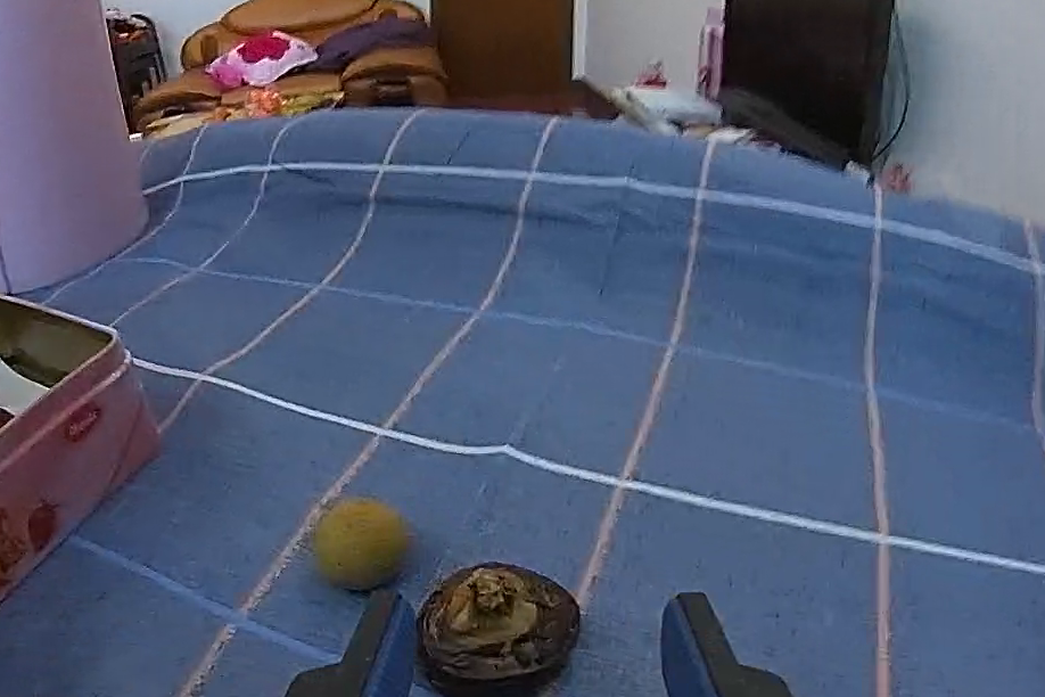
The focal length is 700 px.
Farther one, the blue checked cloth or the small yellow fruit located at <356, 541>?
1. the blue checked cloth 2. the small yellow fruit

1. the blue checked cloth

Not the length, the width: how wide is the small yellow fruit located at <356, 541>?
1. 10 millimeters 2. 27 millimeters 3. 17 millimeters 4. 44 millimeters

2. 27 millimeters

